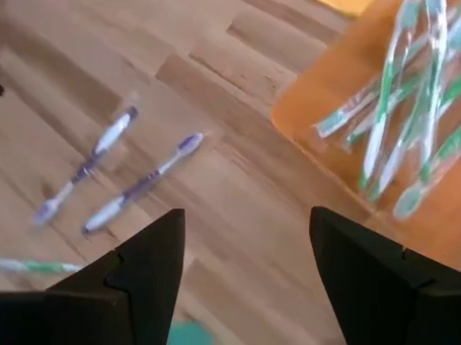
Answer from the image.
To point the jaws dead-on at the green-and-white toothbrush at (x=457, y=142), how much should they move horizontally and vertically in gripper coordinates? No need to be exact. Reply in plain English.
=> To line the gripper up with the green-and-white toothbrush at (x=457, y=142) in its own frame, it should move 20 cm right and 3 cm down.
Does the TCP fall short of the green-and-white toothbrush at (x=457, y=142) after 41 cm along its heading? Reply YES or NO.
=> NO
